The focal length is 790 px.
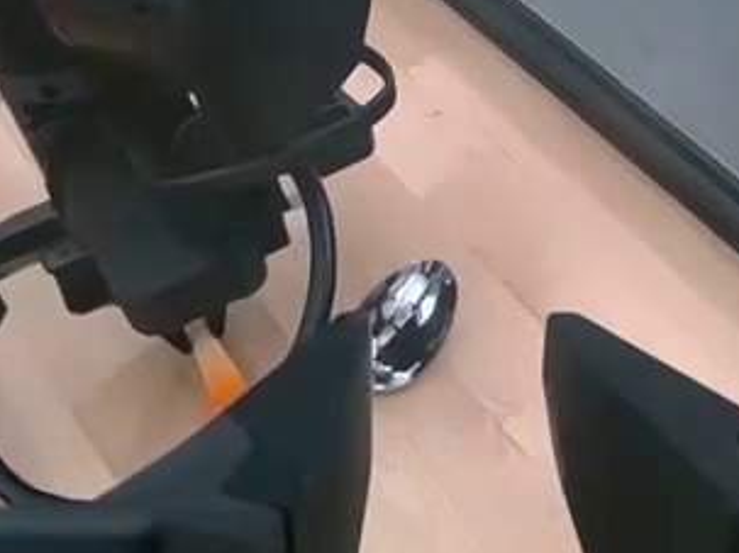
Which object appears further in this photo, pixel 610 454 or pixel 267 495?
pixel 610 454

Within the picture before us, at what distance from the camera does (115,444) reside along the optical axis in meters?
0.348

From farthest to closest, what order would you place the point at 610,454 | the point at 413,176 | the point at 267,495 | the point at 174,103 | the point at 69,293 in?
the point at 413,176 > the point at 69,293 > the point at 174,103 > the point at 610,454 > the point at 267,495

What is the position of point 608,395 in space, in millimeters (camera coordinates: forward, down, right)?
(88, 13, 26)

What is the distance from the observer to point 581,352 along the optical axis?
98mm

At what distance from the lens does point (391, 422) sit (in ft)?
1.147

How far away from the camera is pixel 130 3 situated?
185 mm

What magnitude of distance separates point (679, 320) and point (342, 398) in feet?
1.048

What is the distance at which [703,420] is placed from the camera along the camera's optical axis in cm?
7.7

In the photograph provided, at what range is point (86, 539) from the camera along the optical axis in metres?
0.035

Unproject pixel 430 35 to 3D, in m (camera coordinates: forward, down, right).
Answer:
(0.444, -0.139, 0.035)

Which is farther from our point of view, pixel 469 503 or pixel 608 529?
pixel 469 503

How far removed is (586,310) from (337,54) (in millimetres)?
202

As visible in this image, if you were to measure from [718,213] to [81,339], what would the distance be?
31.2 cm

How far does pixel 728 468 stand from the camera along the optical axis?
0.067m

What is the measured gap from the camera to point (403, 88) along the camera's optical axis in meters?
0.428

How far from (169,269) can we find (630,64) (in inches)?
57.89

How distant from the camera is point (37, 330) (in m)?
0.371

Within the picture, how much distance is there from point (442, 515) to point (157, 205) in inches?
6.92

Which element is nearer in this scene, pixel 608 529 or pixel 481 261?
pixel 608 529

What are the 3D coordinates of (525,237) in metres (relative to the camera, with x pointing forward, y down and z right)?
(0.388, -0.020, 0.077)

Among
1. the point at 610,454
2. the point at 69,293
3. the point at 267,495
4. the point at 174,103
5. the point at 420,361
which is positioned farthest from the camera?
the point at 420,361

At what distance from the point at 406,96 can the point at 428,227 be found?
83mm
